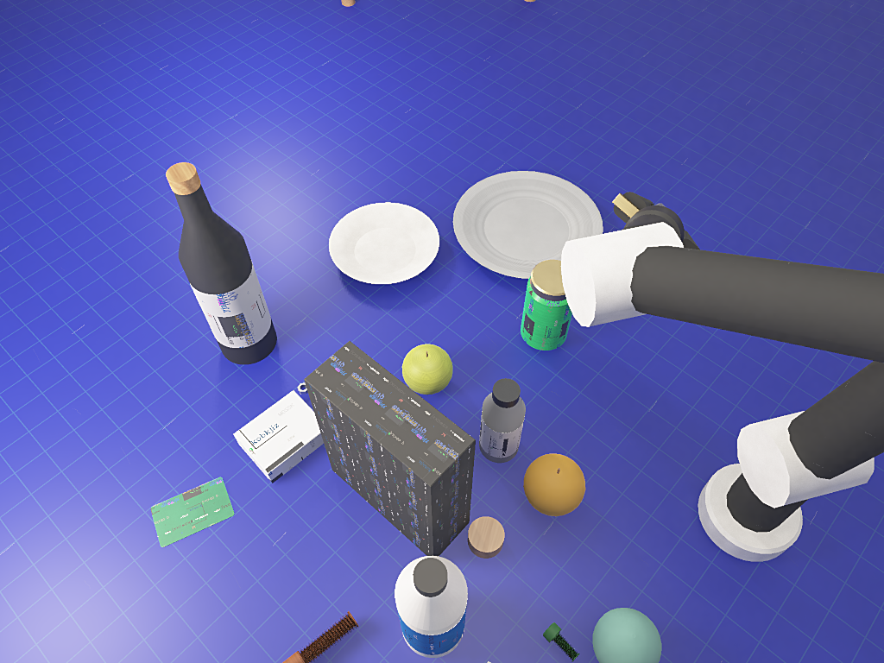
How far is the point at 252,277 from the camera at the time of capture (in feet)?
2.729

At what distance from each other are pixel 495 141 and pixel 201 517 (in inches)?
30.02

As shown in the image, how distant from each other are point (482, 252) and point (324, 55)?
595 millimetres

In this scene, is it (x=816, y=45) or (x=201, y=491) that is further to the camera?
(x=816, y=45)

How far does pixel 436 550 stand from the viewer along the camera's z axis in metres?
0.752

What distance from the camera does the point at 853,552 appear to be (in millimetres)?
780

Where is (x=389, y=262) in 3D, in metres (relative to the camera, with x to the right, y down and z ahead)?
(-0.077, -0.101, 1.027)

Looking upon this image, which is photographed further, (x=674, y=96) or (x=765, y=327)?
(x=674, y=96)

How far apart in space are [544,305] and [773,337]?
0.353m

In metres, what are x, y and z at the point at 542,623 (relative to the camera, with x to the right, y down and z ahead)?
(0.107, 0.310, 0.737)

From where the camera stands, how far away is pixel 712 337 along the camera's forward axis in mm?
951

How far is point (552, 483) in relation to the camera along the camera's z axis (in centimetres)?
76.2

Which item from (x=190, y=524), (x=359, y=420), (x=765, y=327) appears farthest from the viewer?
(x=190, y=524)

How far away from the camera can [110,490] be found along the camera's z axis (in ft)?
2.708

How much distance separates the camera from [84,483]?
32.70 inches

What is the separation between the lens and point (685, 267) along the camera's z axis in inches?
22.24

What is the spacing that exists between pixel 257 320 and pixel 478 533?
1.236 ft

